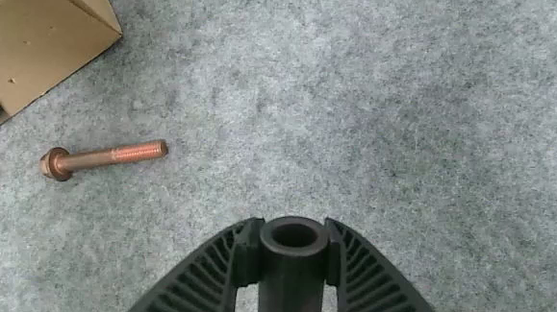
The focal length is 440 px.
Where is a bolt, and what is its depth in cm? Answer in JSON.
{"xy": [101, 158], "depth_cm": 25.2}
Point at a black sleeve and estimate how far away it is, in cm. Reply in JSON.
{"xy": [289, 280], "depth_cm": 11.8}
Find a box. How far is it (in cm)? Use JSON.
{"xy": [44, 7], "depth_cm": 23.0}
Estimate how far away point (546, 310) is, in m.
0.181
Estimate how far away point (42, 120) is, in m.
0.282
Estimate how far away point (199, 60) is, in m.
0.259
